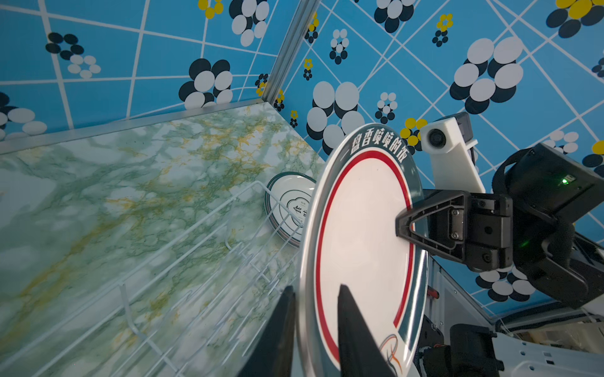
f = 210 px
Distance from the fingertips to the plate near (290, 186): 17 in.
To center on the dish rack near (196, 336), the arm must translate left.
In the gripper's frame, the dish rack near (196, 336) sits relative to its pointing line, up or down, at 9 in down.
